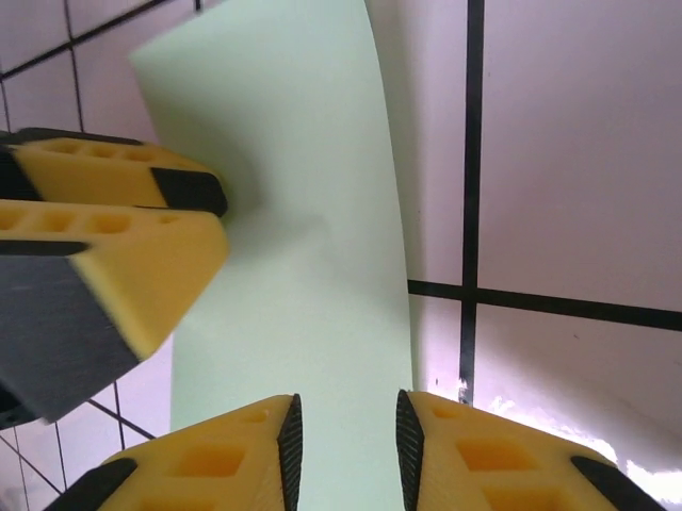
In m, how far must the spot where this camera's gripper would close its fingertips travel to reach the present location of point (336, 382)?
0.05

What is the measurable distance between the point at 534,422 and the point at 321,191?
8.5cm

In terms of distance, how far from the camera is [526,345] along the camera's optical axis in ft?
0.33

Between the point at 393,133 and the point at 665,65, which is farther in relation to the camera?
the point at 393,133

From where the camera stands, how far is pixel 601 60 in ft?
0.27

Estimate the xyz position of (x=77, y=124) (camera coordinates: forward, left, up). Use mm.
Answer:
(214, 135, 70)

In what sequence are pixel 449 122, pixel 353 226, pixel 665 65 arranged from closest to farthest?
pixel 665 65 < pixel 449 122 < pixel 353 226

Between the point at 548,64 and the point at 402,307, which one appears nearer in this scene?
the point at 548,64

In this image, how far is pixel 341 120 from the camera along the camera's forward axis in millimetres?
121

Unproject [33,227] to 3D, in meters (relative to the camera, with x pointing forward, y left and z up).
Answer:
(0.098, 0.072, 0.008)

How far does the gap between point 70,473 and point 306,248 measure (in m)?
0.29

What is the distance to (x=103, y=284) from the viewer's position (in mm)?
96

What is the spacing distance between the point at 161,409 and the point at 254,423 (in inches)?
6.29

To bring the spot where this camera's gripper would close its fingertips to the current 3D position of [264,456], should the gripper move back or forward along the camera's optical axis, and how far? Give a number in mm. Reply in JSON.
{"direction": "back", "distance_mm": 28}

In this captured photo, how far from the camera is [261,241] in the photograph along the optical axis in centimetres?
14.8

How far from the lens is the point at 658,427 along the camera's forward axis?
0.287 feet

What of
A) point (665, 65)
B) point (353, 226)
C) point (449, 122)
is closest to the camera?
point (665, 65)

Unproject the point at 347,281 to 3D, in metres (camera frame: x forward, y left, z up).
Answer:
(0.129, -0.002, -0.007)

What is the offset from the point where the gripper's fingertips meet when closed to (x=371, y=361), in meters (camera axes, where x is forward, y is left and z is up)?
(0.036, -0.007, 0.003)

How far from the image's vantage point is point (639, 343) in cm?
8.7

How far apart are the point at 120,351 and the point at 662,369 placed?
12.4 centimetres

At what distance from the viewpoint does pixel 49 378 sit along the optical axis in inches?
4.12

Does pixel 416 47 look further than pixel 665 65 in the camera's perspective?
Yes

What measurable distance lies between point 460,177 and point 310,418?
0.319 feet

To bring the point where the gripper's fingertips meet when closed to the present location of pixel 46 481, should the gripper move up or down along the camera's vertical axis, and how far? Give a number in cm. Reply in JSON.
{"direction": "down", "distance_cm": 14.6}

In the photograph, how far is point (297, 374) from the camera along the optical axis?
5.83 inches

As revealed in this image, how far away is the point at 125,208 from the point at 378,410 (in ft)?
0.31
